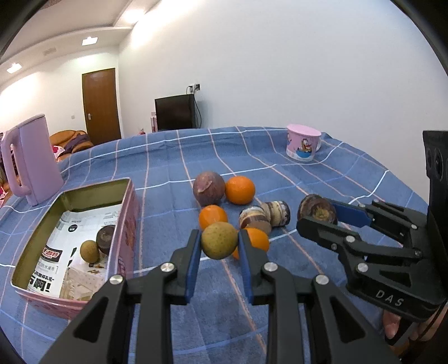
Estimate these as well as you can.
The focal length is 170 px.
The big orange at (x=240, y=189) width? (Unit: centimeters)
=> Close to 4.4 cm.
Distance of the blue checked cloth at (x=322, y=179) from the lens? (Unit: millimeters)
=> Depth: 328 mm.
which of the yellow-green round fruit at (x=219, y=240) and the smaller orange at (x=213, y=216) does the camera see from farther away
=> My answer is the smaller orange.
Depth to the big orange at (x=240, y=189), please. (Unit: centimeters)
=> 24.3 cm or so.
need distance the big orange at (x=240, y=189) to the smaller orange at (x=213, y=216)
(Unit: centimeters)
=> They're about 7.1 cm apart.
